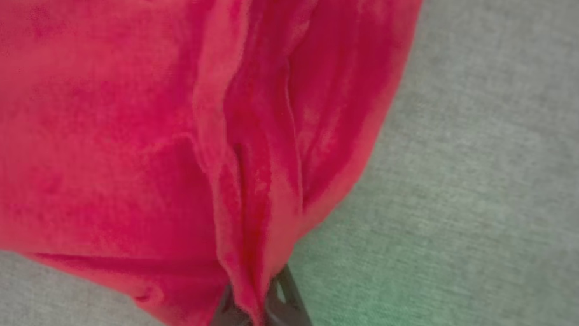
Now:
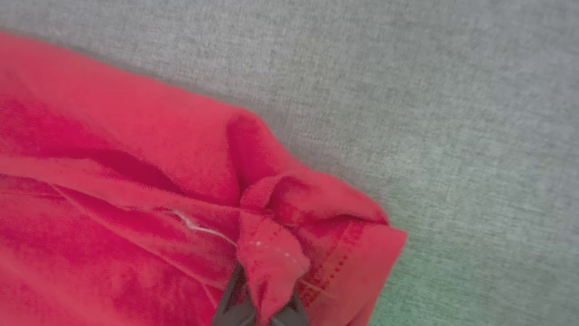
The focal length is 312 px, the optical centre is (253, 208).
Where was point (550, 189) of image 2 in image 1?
[481, 271]
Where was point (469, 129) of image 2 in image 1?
[400, 205]
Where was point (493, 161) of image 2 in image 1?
[423, 240]
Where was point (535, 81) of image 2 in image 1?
[473, 154]
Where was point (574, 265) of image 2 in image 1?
out of view
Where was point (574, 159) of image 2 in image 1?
[507, 240]
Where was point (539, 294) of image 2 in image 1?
out of view
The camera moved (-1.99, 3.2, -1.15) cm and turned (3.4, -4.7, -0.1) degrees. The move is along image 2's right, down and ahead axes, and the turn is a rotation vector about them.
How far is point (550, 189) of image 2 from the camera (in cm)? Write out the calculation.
In image 1: (481, 271)
Lens distortion: too large to triangulate
Depth ≈ 10.0 cm
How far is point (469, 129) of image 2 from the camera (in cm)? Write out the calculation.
In image 1: (400, 205)
Lens distortion: small
Corrected for the turn = (400, 205) rotated by (-3.4, 4.7, 0.1) degrees = (433, 224)
Parallax in y = 224 − 129 = 95 px
Pixels from centre = 224 − 208 = 16 px
Depth = (focal length × move down − pixels from centre × move ahead) / parallax = (312 × 3.2 − 16 × (-1.15)) / 95 = (998.4 − (-18.4)) / 95 = 1016.8 / 95 = 10.7 cm
